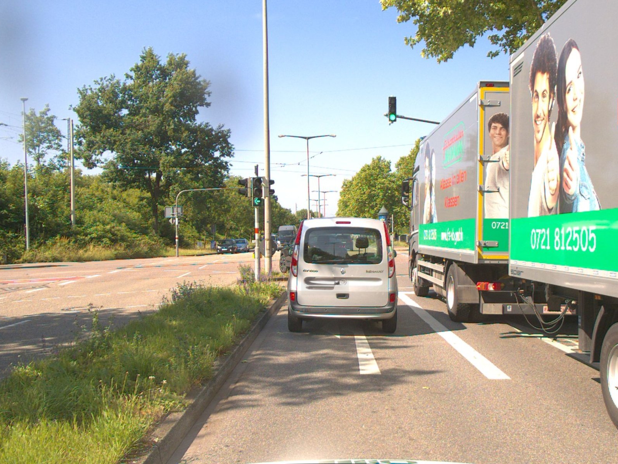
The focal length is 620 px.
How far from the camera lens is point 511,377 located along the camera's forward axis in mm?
6744

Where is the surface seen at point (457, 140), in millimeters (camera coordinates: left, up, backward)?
(-2674, 1573, -11096)

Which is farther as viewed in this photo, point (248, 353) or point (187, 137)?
point (187, 137)

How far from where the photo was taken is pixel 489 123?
363 inches

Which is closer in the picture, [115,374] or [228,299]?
[115,374]

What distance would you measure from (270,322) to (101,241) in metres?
38.9

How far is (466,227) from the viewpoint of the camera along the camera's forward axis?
921 centimetres

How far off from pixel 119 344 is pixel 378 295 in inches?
150

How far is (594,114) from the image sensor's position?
5350 mm

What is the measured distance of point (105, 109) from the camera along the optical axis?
6807cm

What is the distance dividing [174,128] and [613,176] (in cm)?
6897

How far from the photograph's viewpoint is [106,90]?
72.4 meters

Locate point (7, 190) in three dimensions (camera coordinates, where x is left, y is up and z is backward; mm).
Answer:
(20311, 2690, -42892)

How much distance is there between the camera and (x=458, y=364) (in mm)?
7304

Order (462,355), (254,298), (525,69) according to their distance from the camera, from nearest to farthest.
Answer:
(525,69)
(462,355)
(254,298)

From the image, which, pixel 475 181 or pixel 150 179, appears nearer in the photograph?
pixel 475 181

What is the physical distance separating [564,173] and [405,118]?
16.1m

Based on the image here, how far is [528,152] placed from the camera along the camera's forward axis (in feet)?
23.1

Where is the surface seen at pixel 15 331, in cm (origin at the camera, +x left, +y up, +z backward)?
(519, -168, -1127)

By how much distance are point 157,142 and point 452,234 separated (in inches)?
2438

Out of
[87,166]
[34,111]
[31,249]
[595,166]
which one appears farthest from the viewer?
[87,166]

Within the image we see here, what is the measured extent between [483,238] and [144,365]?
17.8ft

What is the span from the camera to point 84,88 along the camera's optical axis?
225 ft
